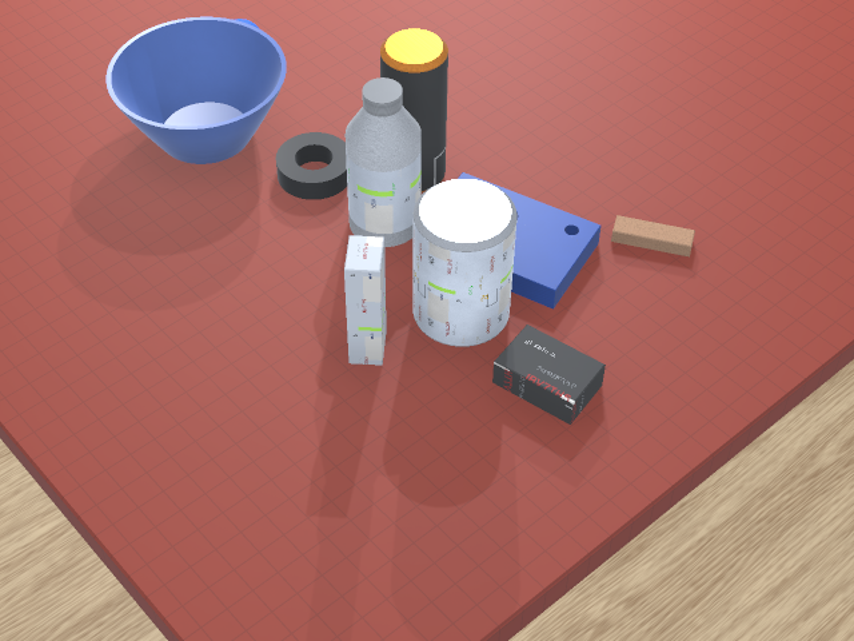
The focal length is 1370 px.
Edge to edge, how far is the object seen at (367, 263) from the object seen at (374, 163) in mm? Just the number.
89

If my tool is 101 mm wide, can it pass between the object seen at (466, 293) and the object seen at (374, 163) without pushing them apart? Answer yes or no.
no

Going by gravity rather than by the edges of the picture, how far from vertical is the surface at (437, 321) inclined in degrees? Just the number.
0

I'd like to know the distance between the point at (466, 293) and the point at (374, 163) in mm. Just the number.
131

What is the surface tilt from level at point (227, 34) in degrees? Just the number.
66

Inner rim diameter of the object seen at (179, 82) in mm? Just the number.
142

